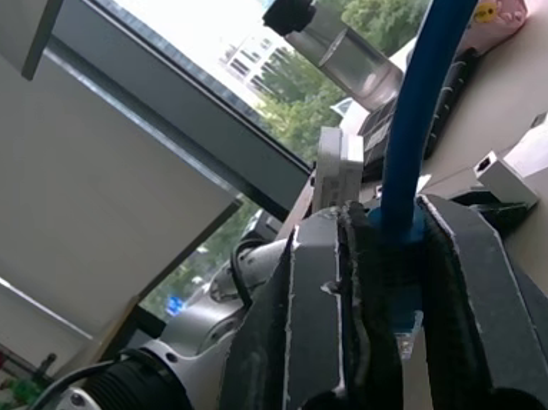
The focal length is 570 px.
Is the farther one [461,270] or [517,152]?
[517,152]

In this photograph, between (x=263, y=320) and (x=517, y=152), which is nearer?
(x=263, y=320)

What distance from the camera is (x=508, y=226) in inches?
12.33

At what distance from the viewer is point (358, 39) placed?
2.207 feet

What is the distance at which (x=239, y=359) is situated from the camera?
0.217ft

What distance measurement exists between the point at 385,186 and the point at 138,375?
27.0 cm

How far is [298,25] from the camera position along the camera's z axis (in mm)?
679

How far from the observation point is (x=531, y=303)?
0.07 metres

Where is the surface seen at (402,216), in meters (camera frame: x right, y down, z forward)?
(0.019, 0.002, 0.084)

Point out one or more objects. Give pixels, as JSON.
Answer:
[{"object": "cable", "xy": [447, 59]}]

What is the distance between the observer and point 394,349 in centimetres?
6.6

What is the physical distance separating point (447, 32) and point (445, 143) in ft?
1.47

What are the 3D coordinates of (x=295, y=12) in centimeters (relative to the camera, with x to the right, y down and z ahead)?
(2.6, -23.6, 67.4)

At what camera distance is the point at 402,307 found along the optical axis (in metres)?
0.09

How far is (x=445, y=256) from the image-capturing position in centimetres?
7.3

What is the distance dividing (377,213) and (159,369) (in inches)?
10.40

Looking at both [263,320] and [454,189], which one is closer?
[263,320]

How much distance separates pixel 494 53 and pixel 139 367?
421 mm
